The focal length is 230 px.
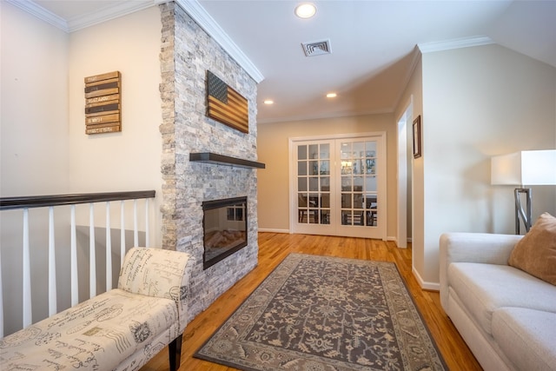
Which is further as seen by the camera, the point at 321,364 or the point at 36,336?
the point at 321,364

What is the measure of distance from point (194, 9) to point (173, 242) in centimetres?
187

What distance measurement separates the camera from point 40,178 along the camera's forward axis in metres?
2.00

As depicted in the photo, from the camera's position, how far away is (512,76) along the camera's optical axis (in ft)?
7.11

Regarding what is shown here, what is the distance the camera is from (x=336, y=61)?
2.67 meters

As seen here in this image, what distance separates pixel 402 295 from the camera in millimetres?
2209

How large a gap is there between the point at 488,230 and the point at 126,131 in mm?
3428

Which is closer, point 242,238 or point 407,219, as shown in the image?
point 242,238

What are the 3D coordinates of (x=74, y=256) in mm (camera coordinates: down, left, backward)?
(417, 1193, -1350)

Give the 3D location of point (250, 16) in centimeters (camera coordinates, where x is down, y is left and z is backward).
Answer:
(-144, 23, -197)

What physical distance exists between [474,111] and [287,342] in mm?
2658

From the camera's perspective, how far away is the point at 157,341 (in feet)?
3.96

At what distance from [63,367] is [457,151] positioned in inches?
122

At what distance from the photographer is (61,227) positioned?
2139 mm

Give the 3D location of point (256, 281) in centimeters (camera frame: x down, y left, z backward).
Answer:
(108, 24, -261)

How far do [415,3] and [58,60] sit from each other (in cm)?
313

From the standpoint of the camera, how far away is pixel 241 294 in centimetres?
229

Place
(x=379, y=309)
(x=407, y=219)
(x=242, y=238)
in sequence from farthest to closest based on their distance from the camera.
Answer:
(x=407, y=219) > (x=242, y=238) > (x=379, y=309)

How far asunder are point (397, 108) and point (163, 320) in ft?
14.3

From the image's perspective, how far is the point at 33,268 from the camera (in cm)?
194

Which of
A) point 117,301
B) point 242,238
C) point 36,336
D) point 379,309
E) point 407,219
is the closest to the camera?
point 36,336

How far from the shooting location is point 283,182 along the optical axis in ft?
16.5

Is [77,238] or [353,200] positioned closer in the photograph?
[77,238]
